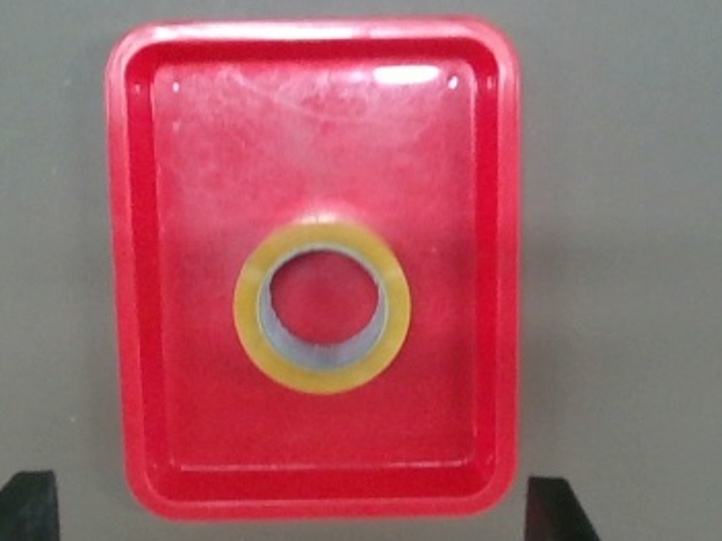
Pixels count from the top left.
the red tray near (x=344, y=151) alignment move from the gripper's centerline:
right 0.009 metres / up 0.053 metres
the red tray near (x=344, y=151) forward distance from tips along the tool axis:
0.385 metres
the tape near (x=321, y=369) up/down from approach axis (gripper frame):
down 0.084 metres
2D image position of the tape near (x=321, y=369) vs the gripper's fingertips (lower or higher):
higher
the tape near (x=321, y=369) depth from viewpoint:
0.511 metres
